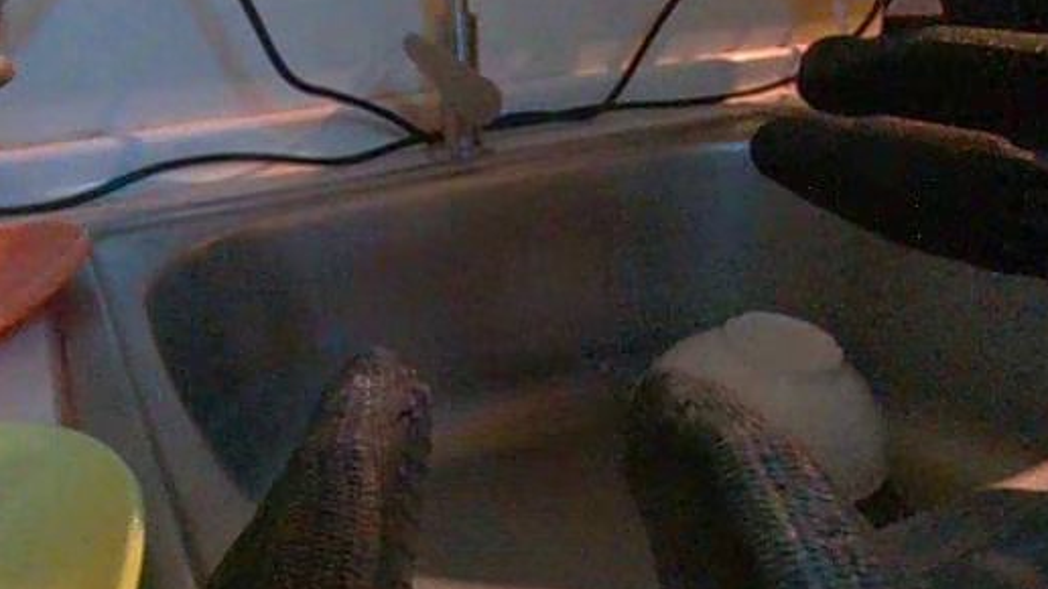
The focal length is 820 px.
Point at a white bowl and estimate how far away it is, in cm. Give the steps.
Position in the image: (791, 384)
Endpoints: (708, 330), (887, 449)
Apparent size = √((887 - 708)² + (449 - 330)²) = 215 px
Physical size ≈ 12.8 cm
Depth = focal length · physical size / apparent size = 820 · 12.8 / 215 = 48.8 cm
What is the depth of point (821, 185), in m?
0.179
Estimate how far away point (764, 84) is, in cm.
68.6
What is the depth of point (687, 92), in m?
0.656
